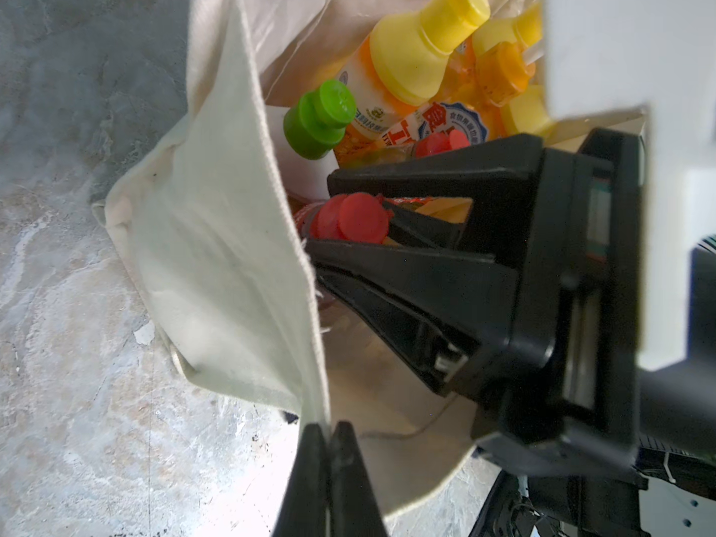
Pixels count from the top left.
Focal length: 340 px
State the distance between the gripper fingertips and the yellow cap at (455, 12). Use cm. Number only.
20.8
